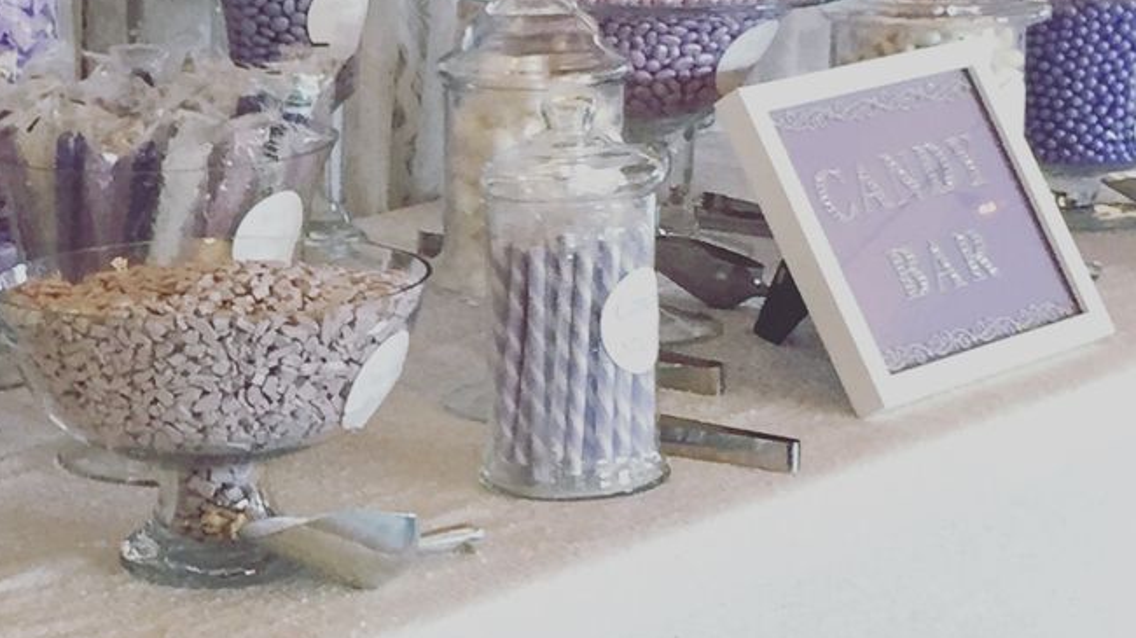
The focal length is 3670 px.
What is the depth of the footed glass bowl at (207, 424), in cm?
226.8
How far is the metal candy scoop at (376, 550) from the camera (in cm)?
226.1
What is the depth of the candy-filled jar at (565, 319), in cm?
240.6
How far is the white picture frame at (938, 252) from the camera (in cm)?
259.7
